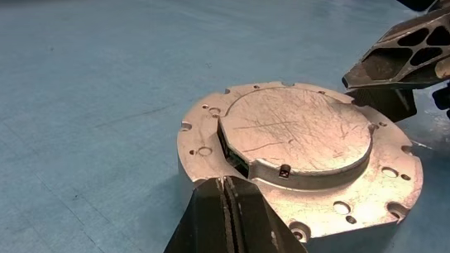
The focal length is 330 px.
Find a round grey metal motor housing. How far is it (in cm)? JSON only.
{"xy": [334, 167], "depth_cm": 10.8}
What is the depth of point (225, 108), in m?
0.144
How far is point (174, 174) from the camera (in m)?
0.168
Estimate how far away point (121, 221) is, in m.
0.140
